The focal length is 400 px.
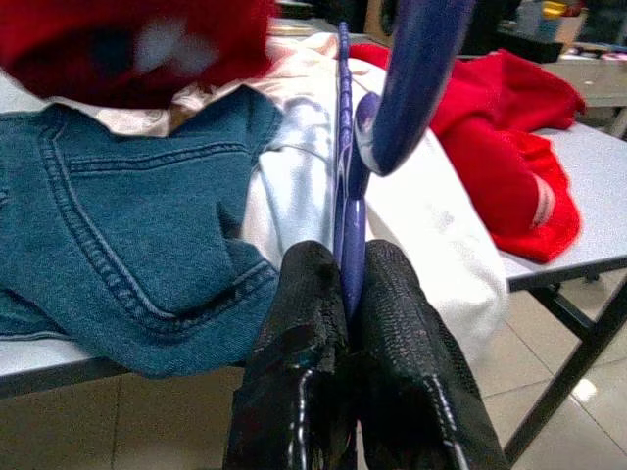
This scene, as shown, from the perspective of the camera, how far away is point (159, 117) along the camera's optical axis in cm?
26.9

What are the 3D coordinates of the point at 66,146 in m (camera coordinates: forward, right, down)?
(0.232, -0.146, -0.050)

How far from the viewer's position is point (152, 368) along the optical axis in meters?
0.156

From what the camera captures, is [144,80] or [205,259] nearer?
[205,259]

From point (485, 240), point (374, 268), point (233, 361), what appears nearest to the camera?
point (374, 268)

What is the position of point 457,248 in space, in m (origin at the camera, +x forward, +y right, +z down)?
(0.257, 0.094, 0.011)

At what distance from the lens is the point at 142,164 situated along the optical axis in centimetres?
23.3

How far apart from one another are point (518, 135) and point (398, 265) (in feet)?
1.498

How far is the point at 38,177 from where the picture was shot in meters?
0.209

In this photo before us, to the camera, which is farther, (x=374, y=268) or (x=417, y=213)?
(x=417, y=213)

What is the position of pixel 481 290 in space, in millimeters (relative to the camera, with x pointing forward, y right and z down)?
(257, 110, 39)

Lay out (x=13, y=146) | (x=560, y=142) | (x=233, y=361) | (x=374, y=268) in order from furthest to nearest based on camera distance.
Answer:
(x=560, y=142)
(x=13, y=146)
(x=233, y=361)
(x=374, y=268)

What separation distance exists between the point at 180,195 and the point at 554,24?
122.1 cm

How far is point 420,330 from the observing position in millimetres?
62

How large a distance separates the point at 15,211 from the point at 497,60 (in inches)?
21.10

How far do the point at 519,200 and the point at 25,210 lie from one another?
1.040 feet

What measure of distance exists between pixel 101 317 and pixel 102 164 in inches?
4.25

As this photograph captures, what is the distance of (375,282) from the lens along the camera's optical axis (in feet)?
0.242

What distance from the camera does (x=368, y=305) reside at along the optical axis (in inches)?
2.78

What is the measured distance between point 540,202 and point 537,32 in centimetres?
99.2

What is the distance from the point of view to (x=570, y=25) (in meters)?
1.054

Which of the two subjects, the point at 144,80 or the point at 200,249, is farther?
the point at 144,80

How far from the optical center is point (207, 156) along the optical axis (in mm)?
242
